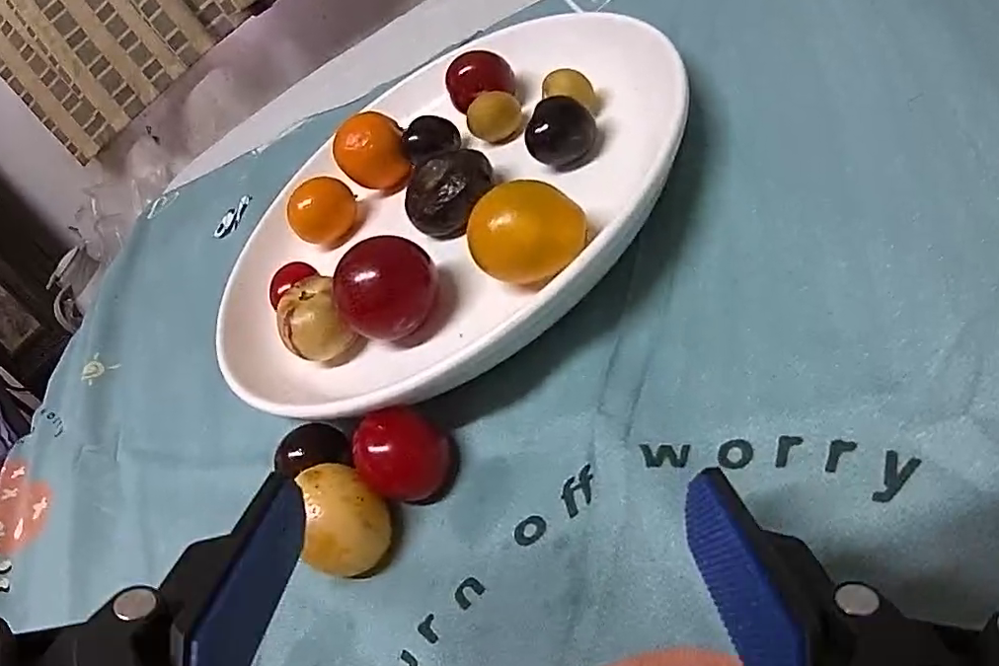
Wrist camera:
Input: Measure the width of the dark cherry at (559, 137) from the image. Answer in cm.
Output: My estimate is 3.0 cm.
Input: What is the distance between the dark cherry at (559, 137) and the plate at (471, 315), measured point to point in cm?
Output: Around 8.3 cm, point to point.
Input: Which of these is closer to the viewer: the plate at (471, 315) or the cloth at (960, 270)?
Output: I'd say the cloth.
